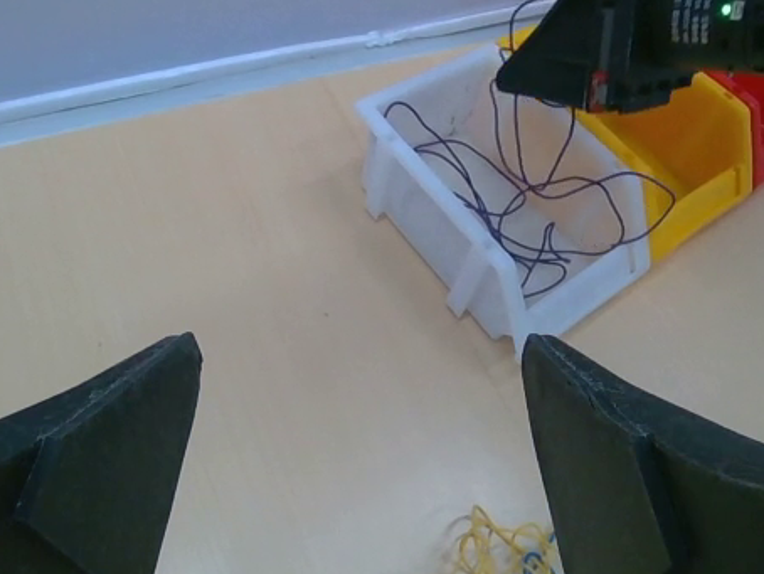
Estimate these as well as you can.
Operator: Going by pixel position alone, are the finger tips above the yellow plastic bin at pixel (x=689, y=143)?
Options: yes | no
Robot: no
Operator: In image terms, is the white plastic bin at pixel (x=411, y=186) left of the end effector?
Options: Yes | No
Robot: No
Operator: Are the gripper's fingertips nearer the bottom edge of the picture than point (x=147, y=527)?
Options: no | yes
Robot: no
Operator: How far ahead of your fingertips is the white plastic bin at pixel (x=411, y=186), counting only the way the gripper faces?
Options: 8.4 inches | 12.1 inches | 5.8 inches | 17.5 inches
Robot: 8.4 inches
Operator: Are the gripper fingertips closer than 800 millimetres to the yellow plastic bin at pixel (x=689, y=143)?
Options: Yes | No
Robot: Yes
